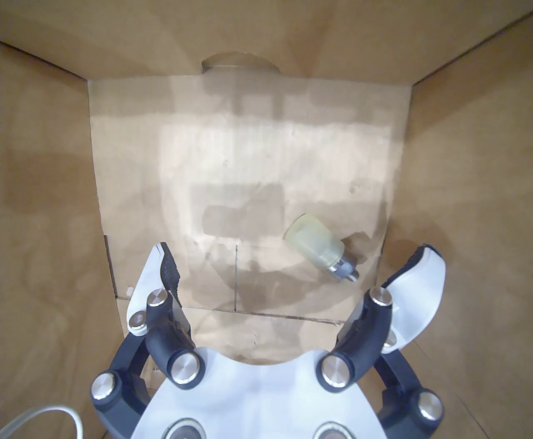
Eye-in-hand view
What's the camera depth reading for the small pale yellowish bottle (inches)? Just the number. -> 5.6
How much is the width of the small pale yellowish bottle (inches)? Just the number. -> 1.0
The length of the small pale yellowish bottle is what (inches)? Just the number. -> 2.4
